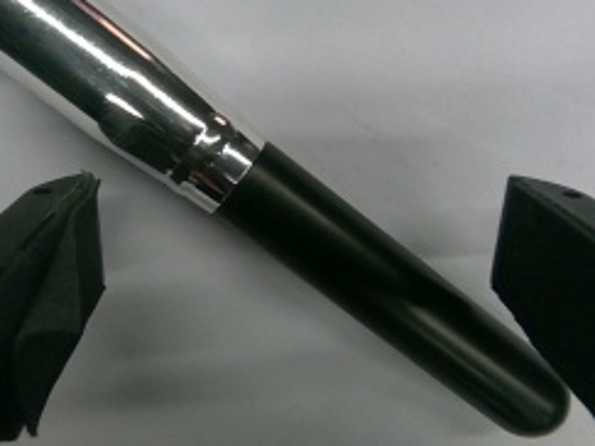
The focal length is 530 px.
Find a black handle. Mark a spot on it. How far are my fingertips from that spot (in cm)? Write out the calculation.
Where the fingertips would meet: pixel (293, 217), depth ≈ 11.4 cm
Black handle: pixel (292, 214), depth ≈ 9.3 cm
Ahead = object depth − fingertip depth = 9.3 − 11.4 = -2.1 cm
Right of the fingertips ≈ -0.2 cm
Down from the fingertips ≈ -0.2 cm
Total distance = √(ahead² + right² + down²) = √((-2.1)² + (-0.2)² + (-0.2)²) = 2.1 cm
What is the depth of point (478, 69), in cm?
11.0
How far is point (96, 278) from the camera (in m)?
0.088
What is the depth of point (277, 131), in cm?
10.6
